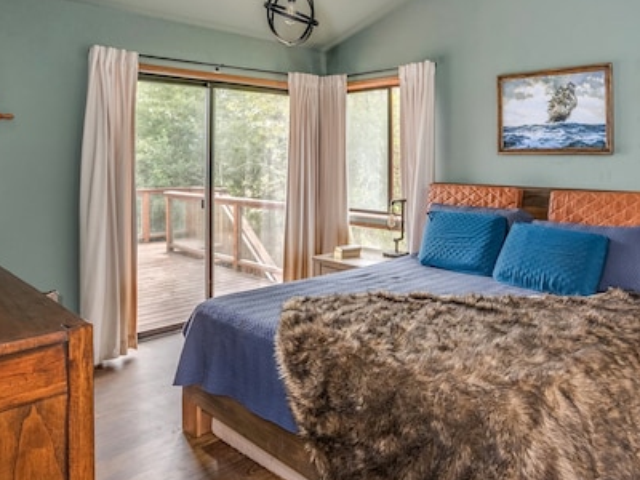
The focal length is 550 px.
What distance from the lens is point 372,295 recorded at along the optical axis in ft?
8.71

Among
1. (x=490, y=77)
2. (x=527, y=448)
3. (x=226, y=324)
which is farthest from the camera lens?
(x=490, y=77)

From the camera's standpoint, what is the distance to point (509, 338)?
1995mm

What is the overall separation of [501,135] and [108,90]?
2662mm

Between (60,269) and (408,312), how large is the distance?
258 cm

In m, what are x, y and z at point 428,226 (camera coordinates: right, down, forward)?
(0.75, -0.09, 3.72)

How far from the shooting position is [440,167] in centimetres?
419

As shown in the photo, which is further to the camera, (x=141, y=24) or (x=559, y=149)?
(x=141, y=24)

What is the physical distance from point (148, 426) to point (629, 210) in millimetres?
2888

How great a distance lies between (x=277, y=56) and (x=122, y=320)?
2.45 metres

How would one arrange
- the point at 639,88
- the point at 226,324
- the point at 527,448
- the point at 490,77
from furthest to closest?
the point at 490,77 → the point at 639,88 → the point at 226,324 → the point at 527,448

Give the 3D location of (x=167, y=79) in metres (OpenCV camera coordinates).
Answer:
(-1.12, -1.20, 4.26)

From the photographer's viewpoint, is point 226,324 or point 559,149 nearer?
point 226,324

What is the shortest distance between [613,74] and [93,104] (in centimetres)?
328

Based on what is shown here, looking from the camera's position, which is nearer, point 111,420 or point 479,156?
point 111,420

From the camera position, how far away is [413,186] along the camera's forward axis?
420 centimetres

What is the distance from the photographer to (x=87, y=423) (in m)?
1.08

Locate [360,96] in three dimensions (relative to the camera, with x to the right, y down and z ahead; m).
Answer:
(0.38, -1.29, 4.92)

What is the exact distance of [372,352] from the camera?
76.6 inches

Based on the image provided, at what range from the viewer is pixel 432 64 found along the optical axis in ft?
13.1

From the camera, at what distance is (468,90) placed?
3.93 metres

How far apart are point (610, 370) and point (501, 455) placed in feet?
2.20

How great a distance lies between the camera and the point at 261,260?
16.3ft
